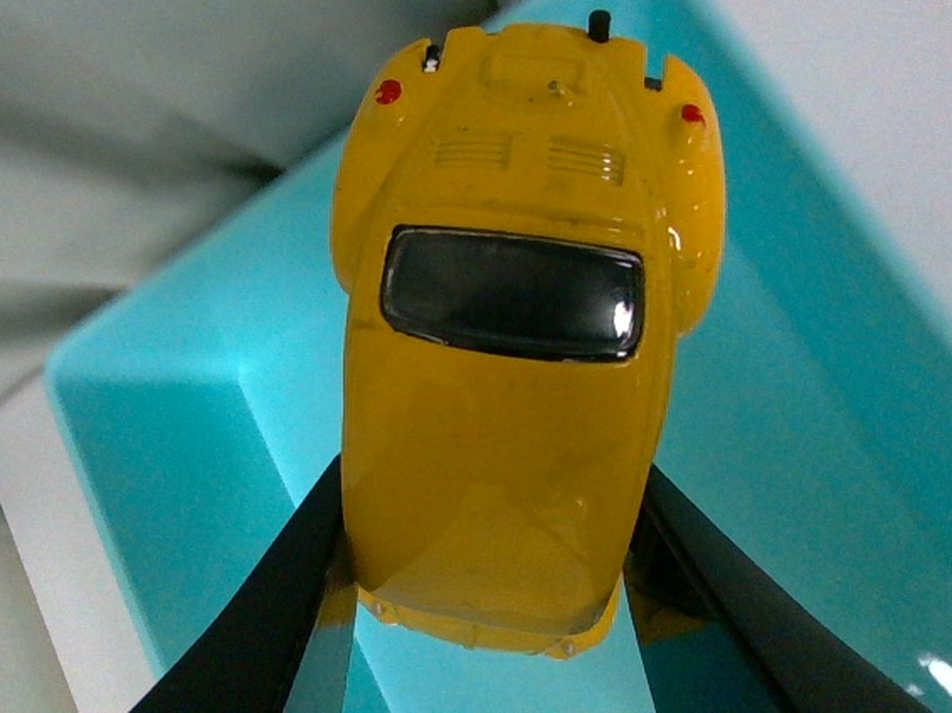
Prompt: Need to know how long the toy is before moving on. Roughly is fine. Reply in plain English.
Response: 8 centimeters end to end.

